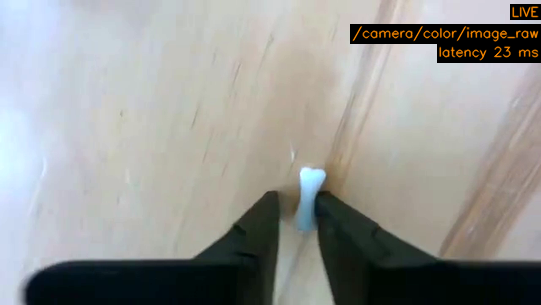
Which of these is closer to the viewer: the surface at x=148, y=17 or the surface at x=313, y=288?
the surface at x=148, y=17
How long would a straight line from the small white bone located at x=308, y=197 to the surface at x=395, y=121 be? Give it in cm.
~4.0 cm
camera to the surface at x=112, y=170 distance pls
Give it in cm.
~10.2 cm
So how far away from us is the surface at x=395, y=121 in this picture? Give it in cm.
~9.5 cm
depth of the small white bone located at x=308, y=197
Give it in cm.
~10.0 cm
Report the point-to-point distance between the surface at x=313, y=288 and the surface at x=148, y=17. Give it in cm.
~11.7 cm
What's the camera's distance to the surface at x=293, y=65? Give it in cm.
~9.2 cm
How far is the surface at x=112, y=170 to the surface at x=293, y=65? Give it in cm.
~7.7 cm
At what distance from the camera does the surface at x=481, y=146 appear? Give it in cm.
~9.6 cm
